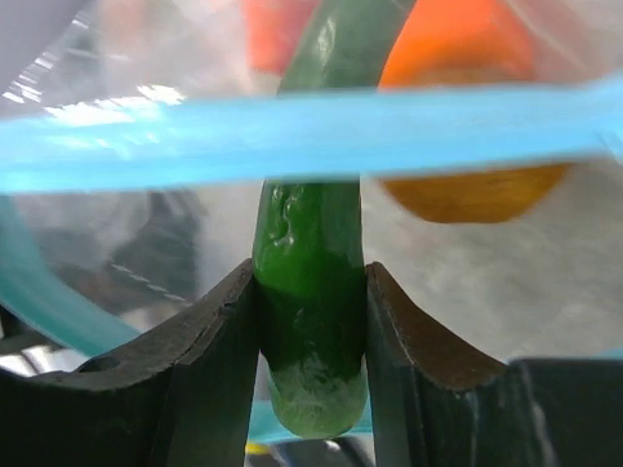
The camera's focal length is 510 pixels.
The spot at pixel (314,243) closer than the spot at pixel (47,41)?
yes
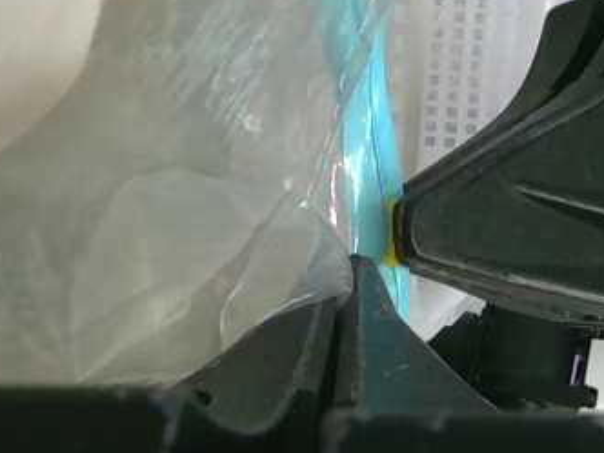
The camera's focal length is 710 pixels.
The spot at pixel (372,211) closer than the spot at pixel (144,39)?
yes
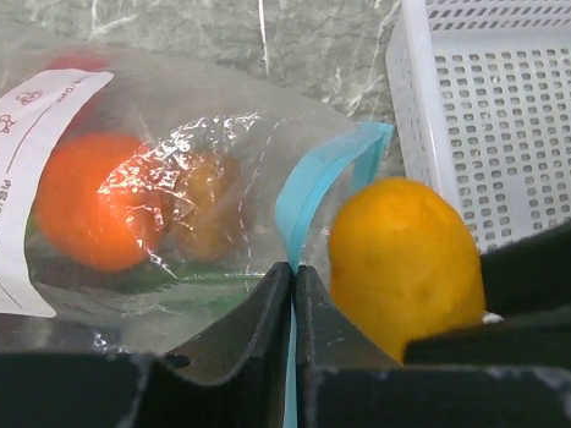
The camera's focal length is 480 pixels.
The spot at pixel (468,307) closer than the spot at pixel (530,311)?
yes
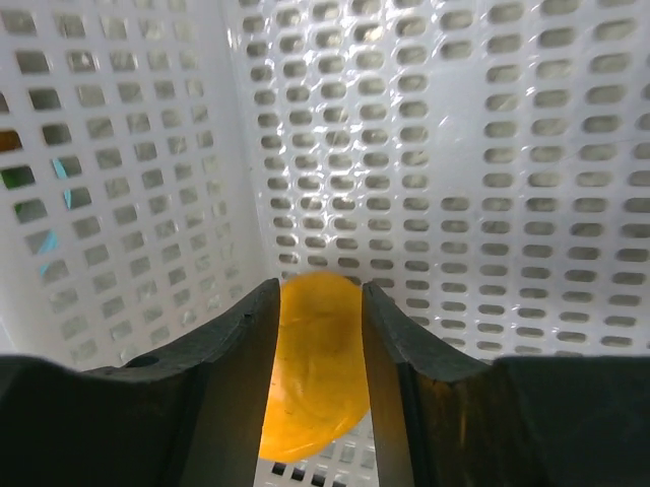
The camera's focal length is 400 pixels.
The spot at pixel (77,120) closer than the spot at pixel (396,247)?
yes
